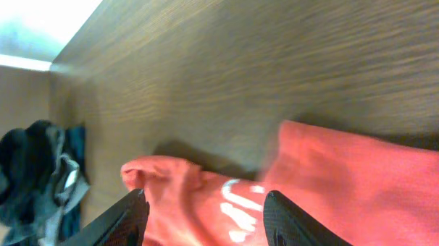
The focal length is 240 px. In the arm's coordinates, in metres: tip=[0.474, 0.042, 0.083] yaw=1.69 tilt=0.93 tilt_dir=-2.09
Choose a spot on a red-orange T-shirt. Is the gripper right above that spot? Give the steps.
Red-orange T-shirt: pixel (323, 181)
Going straight down, the gripper lands at: (291, 178)
Offset right in the picture ≈ 0.018 m
Offset up in the picture ≈ 0.001 m
Picture right, in the arm's axes = (cos(yaw), sin(yaw)) = (cos(1.69), sin(1.69)) = (-0.119, 0.993)
Picture up, in the arm's axes = (-sin(yaw), cos(yaw)) = (-0.993, -0.119)
Move = offset right · picture right + offset up · picture up = 0.018 · (-0.119, 0.993) + 0.001 · (-0.993, -0.119) = (-0.003, 0.018) m
Target = tip + move = (0.474, 0.042) + (-0.003, 0.018) = (0.471, 0.060) m
Distance to move = √((-0.003)² + 0.018²) = 0.018 m
Lined up (within 0.02 m)? 0.018 < 0.02, so yes
